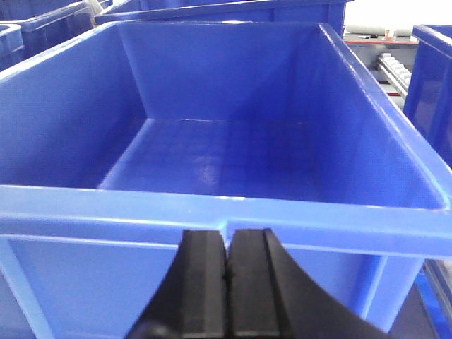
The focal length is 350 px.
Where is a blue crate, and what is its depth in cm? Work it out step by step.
Pixel: (304, 10)
Opposite edges: (96, 17), (343, 17)
Size in the image = 343 − 96 = 247 px
Actual size ≈ 46.9 cm
Depth = focal length × actual size ÷ size in the image = 350 × 46.9 ÷ 247 = 66.5 cm
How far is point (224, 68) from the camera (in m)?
0.593
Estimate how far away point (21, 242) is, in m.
0.188
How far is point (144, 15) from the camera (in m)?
0.644
